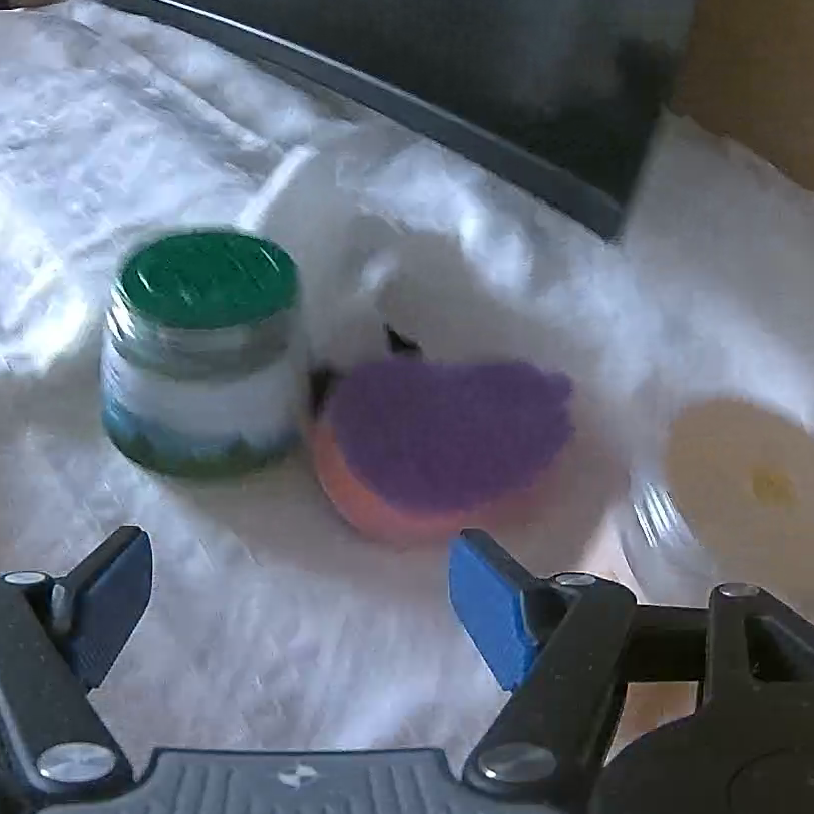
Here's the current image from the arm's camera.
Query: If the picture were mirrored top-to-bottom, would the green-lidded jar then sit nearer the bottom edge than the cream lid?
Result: yes
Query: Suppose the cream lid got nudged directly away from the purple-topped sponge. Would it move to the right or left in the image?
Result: right
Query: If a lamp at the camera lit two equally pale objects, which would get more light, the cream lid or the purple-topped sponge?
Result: the cream lid
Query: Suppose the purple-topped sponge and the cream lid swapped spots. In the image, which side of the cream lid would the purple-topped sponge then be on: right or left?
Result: right
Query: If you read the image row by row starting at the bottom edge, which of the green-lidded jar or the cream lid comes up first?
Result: the cream lid
